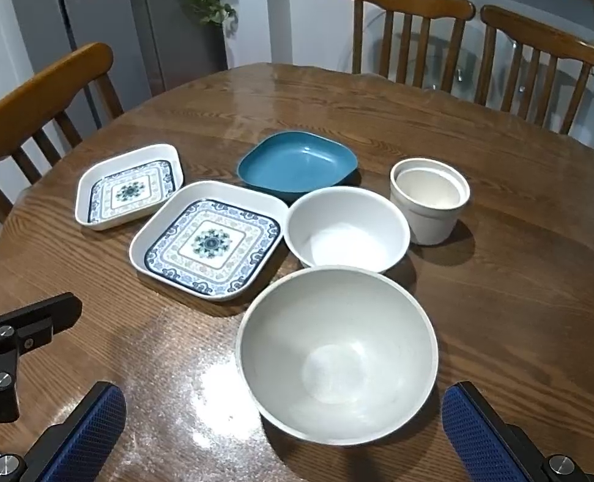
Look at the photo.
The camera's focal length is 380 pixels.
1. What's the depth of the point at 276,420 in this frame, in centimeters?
Approx. 21.1 centimeters
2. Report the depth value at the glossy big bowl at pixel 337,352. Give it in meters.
Approx. 0.296 meters
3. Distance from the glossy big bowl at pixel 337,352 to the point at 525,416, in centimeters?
Approx. 17.7 centimeters
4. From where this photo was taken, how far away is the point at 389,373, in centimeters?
Approx. 26.8 centimeters
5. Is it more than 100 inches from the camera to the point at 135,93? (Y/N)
N
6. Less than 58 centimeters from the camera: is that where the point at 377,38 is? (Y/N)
N
